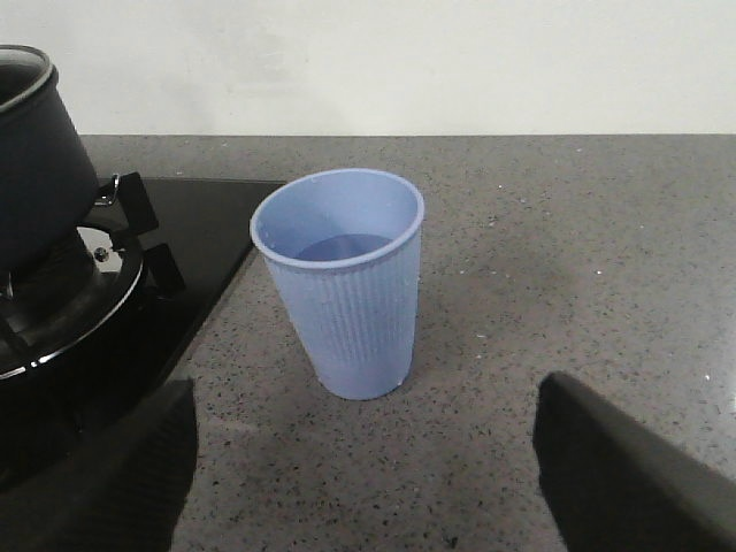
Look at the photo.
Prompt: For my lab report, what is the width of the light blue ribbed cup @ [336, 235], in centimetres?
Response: 6.8 cm

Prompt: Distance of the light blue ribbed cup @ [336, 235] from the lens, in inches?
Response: It's 12.1 in away.

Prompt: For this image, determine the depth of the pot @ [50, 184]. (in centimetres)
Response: About 33.3 cm.

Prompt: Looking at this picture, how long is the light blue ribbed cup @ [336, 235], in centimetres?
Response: Roughly 11.9 cm at its longest.

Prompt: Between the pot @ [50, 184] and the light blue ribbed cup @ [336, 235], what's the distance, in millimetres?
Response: Best guess: 173 mm.

